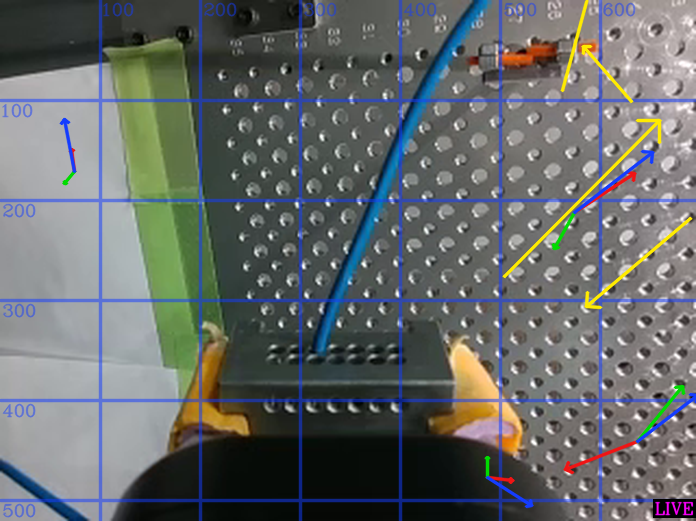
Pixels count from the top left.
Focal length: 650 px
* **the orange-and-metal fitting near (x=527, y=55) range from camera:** 21.8 centimetres
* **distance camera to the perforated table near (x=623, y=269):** 38.4 centimetres
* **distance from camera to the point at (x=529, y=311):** 40.1 centimetres
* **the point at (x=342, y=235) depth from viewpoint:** 41.1 centimetres
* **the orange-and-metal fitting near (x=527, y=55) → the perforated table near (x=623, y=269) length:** 20.7 centimetres
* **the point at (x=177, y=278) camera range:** 44.2 centimetres
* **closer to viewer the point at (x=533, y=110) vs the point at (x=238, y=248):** The point at (x=533, y=110)
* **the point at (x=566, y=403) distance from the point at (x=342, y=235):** 17.4 centimetres
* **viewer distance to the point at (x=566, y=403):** 41.1 centimetres
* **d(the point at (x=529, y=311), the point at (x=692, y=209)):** 10.4 centimetres
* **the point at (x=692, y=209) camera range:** 36.9 centimetres
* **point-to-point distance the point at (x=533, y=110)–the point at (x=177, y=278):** 25.0 centimetres
